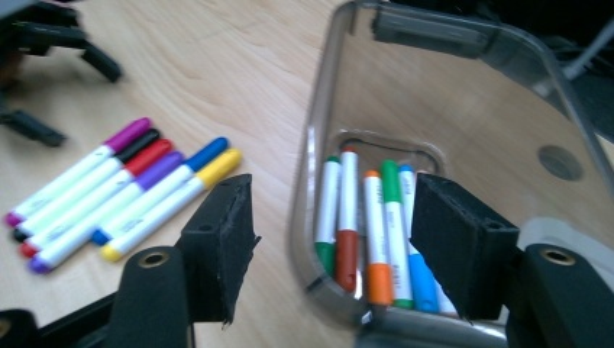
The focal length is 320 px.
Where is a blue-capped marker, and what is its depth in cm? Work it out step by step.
Location: (120, 224)
Endpoints: (95, 241), (228, 141)
Apparent size = sqrt((228 - 95)^2 + (241 - 141)^2) = 166 px
Actual size: about 13.2 cm
Depth = focal length * actual size / apparent size = 320 * 13.2 / 166 = 25.4 cm
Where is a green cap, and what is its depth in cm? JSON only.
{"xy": [391, 184], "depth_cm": 28.0}
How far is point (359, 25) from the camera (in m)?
0.25
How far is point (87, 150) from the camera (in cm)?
29.1
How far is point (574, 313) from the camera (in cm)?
5.2
